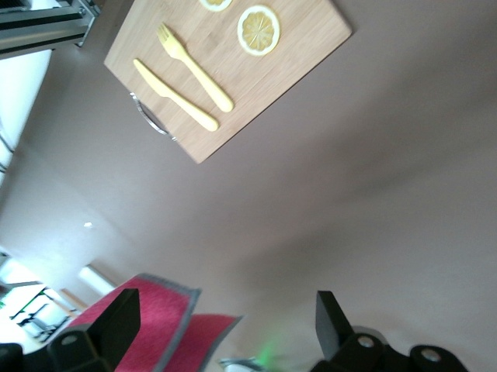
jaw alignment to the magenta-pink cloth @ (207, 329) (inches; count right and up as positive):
(-1.2, -3.7)
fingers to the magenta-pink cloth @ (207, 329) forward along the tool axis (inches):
4.7
